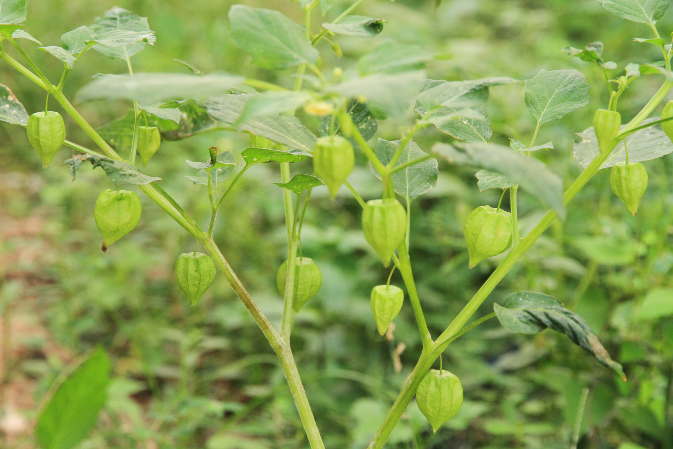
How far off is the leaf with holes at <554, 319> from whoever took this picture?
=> ~12.7 in
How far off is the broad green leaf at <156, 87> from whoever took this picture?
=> ~9.7 in
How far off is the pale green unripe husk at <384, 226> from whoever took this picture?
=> ~11.2 in
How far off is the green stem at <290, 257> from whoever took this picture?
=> ~14.6 in
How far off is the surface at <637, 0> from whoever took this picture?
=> ~14.0 in
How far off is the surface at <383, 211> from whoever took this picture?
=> ~11.2 in
